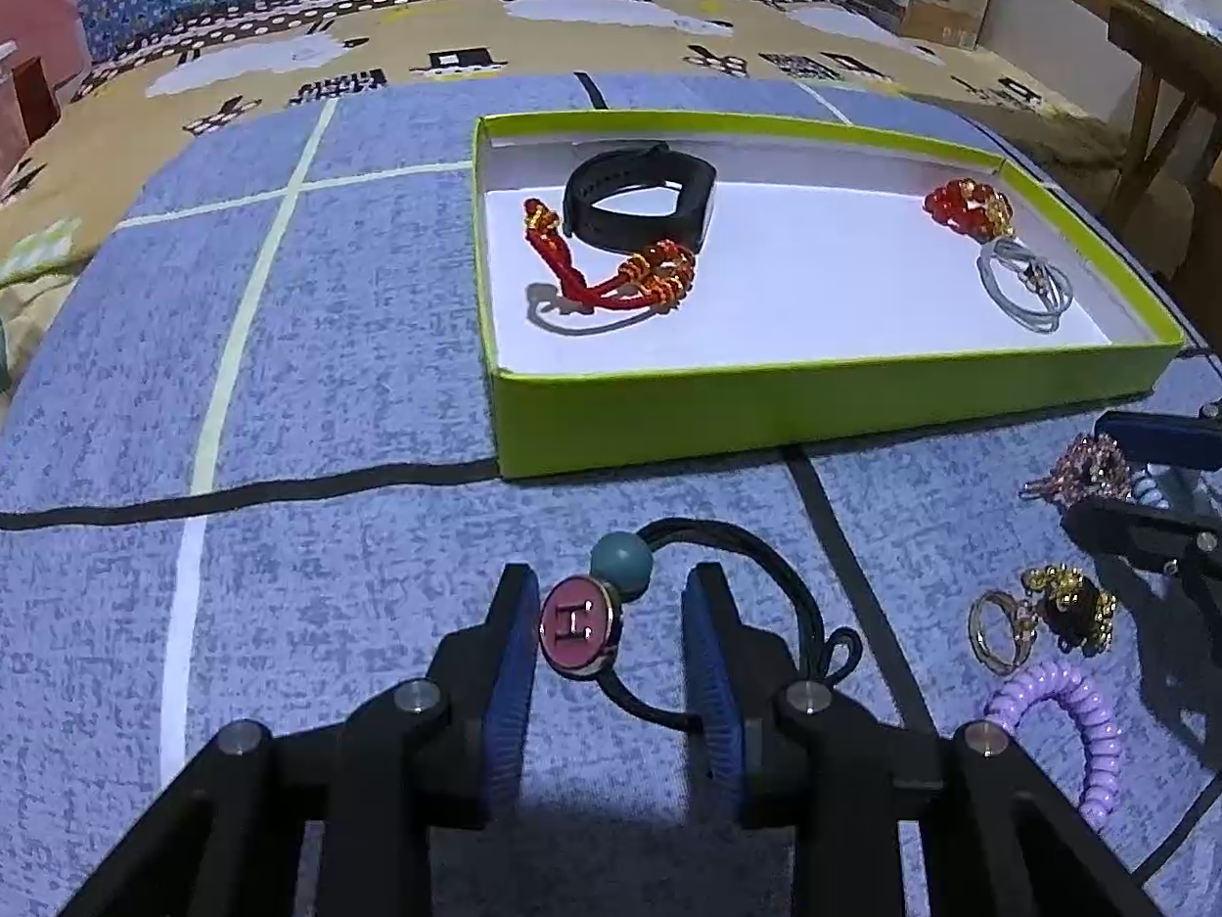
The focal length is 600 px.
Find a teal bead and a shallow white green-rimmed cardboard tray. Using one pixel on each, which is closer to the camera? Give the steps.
Teal bead: at (620, 559), depth ≈ 12.4 cm
Shallow white green-rimmed cardboard tray: at (838, 312), depth ≈ 19.6 cm
Comparison: 12.4 < 19.6
Closer to the camera: teal bead
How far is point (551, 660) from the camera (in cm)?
11.4
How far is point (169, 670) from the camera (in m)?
0.100
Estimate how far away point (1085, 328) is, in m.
0.215
